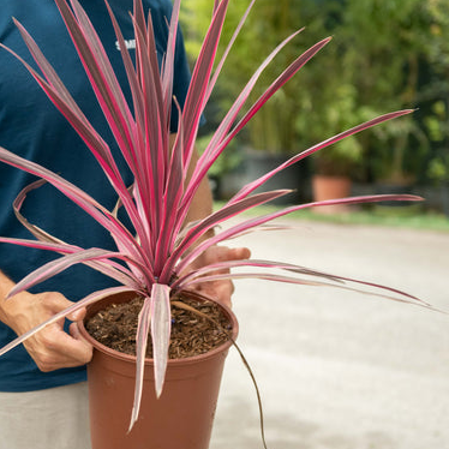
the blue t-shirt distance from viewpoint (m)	1.7
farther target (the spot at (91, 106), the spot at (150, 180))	spot at (91, 106)
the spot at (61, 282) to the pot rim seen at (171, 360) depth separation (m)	0.3
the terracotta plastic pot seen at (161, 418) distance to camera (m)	1.5
